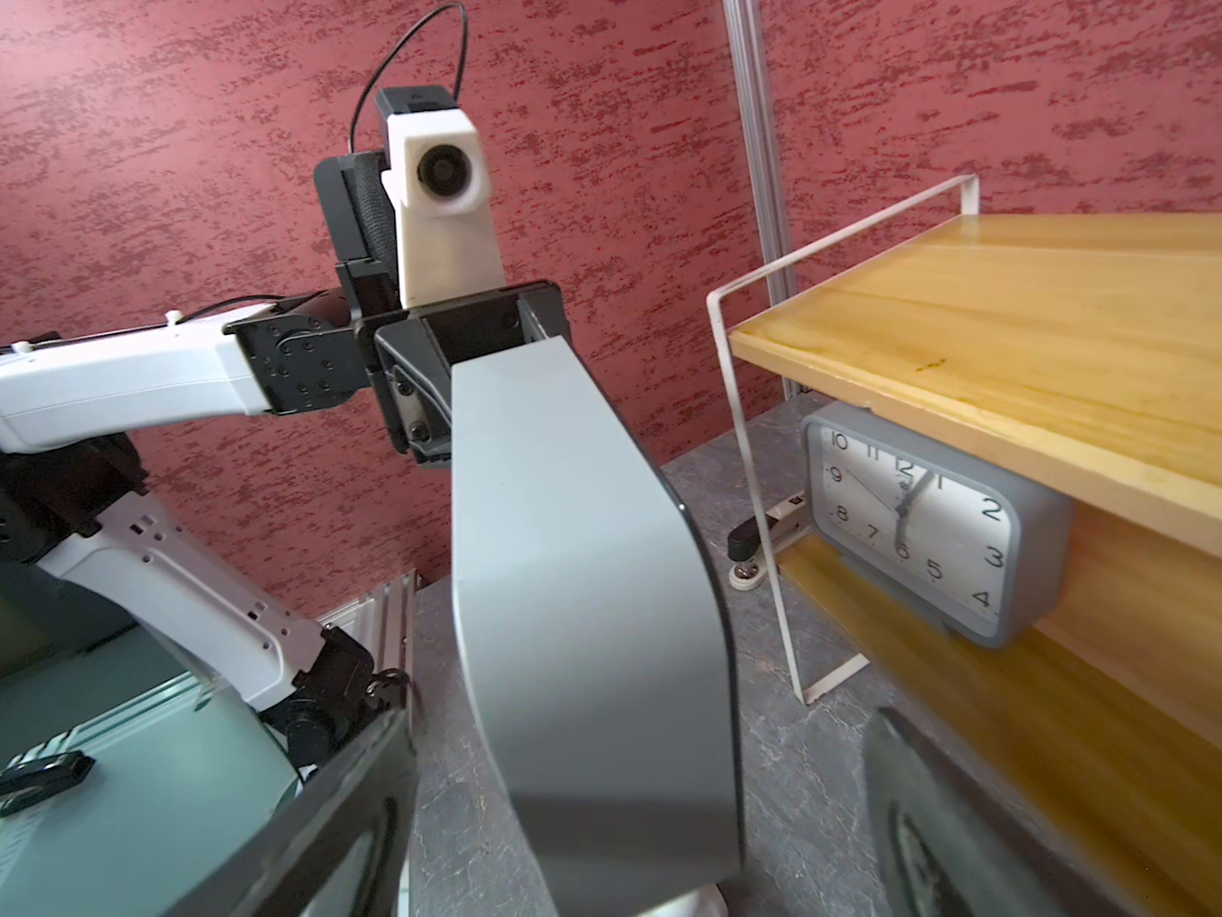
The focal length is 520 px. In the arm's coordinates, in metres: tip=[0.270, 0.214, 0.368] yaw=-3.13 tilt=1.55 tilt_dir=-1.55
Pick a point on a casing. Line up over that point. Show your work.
Casing: pixel (589, 594)
Spot straight below the gripper: (635, 742)
Offset right in the picture ≈ 0.001 m
Offset up in the picture ≈ 0.001 m
Picture right, in the arm's axes = (cos(yaw), sin(yaw)) = (cos(-3.13), sin(-3.13)) = (-1.000, -0.012)
Picture up, in the arm's axes = (-sin(yaw), cos(yaw)) = (0.012, -1.000)
Move = offset right × picture right + offset up × picture up = 0.001 × (-1.000, -0.012) + 0.001 × (0.012, -1.000) = (-0.001, -0.001) m
New position = tip + move = (0.270, 0.214) + (-0.001, -0.001) = (0.269, 0.213) m
Length of the move = √((-0.001)² + (-0.001)²) = 0.001 m
Lined up to begin with (within 0.02 m)? 0.001 < 0.02, so yes
